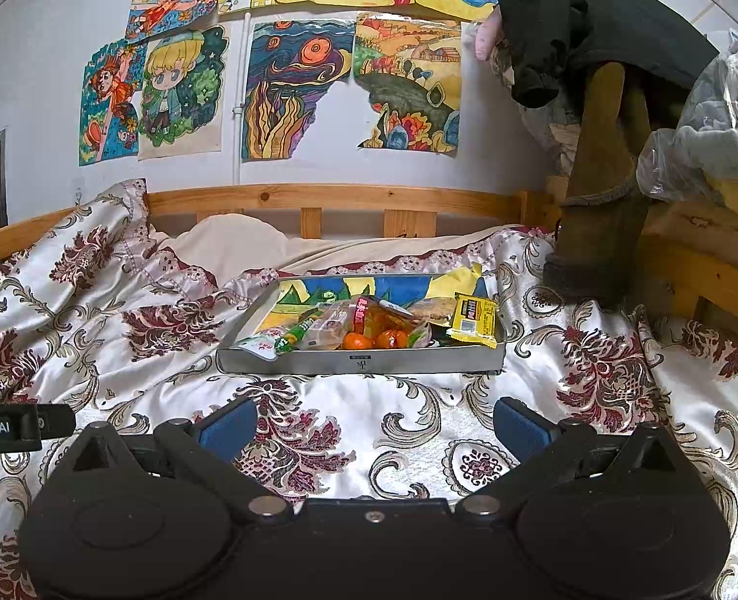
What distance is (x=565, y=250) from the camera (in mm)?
434

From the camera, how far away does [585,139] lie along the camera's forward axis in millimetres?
404

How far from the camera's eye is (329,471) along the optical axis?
28.5 cm

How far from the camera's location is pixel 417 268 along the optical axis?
0.66 metres

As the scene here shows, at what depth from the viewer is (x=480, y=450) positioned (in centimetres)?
29.2

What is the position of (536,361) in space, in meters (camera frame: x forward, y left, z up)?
(0.411, -0.205, -0.074)

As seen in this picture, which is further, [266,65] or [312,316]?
[266,65]

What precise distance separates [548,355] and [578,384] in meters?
0.06

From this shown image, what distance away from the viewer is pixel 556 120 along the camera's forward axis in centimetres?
52.5

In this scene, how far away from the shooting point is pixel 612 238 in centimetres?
39.7

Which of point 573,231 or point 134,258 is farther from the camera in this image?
point 134,258

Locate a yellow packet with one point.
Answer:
(474,314)

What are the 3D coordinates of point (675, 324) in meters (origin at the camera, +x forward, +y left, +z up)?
(0.339, -0.384, -0.027)

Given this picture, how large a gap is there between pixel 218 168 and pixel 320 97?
29.6cm

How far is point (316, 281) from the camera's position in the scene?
62.8cm

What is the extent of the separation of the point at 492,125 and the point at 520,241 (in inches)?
14.84

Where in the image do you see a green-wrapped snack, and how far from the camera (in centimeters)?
(298, 331), 42.4 centimeters

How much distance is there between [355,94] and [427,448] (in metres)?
0.76

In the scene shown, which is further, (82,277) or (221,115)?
(221,115)
